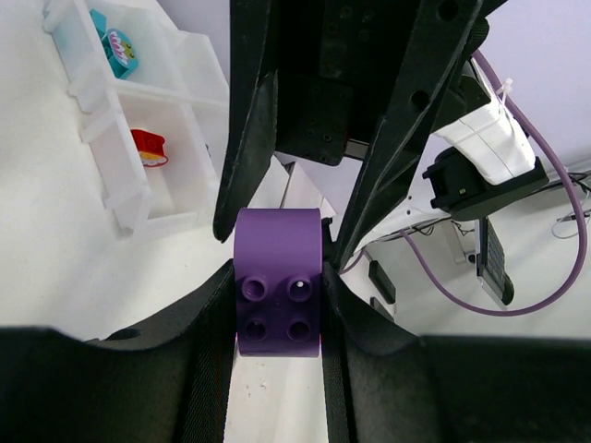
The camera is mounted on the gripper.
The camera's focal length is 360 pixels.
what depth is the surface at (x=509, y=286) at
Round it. Approximately 104 cm.
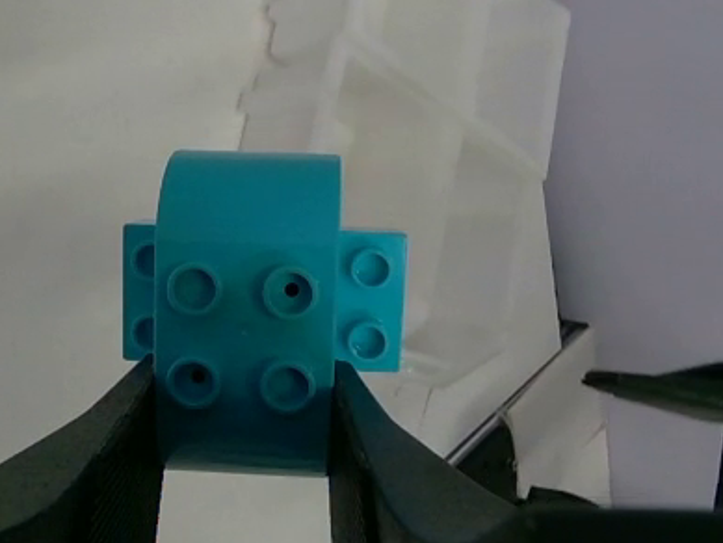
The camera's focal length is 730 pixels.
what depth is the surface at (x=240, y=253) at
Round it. Approximately 12 cm.
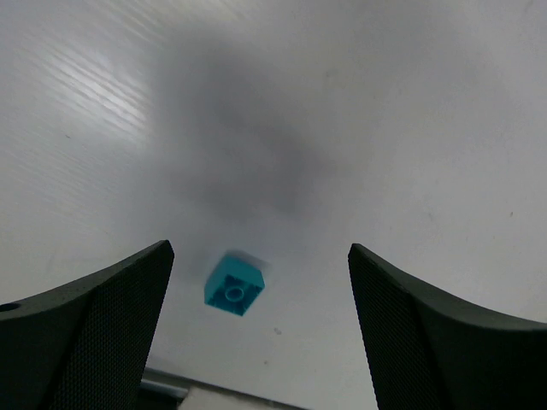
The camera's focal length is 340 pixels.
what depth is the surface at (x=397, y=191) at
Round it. Approximately 24 cm.
